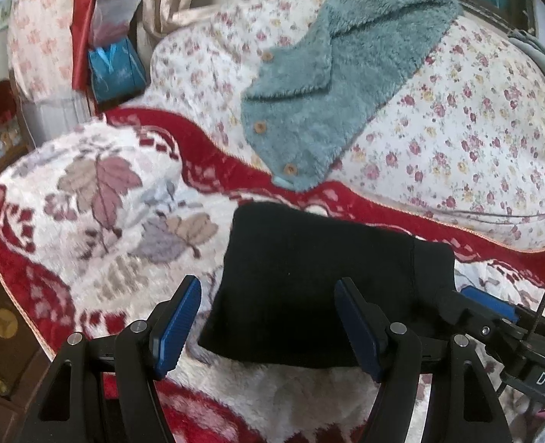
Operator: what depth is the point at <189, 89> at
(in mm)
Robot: 550 mm
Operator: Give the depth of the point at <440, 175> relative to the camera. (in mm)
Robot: 394 mm
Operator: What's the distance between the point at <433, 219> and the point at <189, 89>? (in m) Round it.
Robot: 0.68 m
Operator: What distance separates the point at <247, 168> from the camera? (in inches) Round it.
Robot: 20 in
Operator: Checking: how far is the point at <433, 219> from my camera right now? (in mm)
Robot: 418 mm
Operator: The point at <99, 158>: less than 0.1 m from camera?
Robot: No
